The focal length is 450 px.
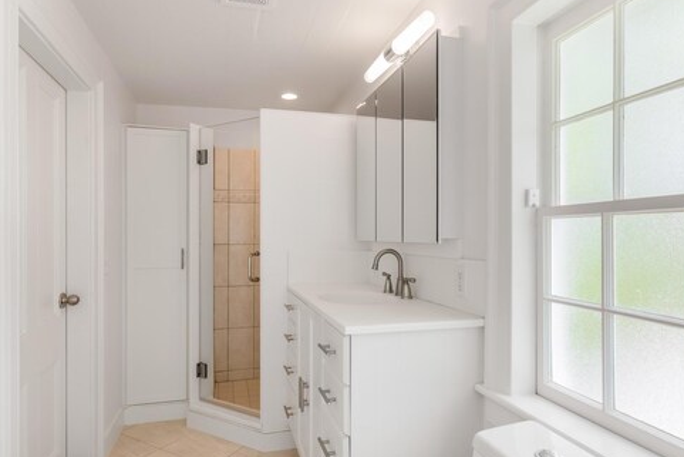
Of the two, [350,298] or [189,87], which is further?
[189,87]

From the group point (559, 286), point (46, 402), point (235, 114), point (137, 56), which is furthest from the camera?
point (235, 114)

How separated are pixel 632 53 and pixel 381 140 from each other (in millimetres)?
1256

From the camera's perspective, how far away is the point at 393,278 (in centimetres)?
241

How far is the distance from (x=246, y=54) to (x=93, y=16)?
79 cm

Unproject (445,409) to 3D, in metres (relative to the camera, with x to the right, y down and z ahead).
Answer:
(0.35, 0.61, 1.49)

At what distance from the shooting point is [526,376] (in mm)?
1408

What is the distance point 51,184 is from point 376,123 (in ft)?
5.21

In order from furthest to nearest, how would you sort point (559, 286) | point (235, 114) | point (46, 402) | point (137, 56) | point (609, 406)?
point (235, 114)
point (137, 56)
point (46, 402)
point (559, 286)
point (609, 406)

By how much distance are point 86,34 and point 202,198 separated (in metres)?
1.05

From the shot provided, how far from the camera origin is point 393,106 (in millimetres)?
2153

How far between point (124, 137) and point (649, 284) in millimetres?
2950

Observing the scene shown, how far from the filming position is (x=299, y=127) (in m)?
2.58

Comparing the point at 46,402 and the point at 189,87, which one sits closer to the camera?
the point at 46,402

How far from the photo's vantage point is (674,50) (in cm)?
103

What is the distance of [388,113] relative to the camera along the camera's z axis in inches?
86.6

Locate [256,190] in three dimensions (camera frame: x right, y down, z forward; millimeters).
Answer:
(-510, -227, 2684)

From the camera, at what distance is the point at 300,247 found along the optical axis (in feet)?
8.47

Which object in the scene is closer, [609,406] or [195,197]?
[609,406]

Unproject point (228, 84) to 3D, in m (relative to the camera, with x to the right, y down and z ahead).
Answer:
(-0.79, -1.00, 3.15)

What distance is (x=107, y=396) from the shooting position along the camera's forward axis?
8.29 feet

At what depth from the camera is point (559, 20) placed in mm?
1379

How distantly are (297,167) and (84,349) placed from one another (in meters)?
1.48
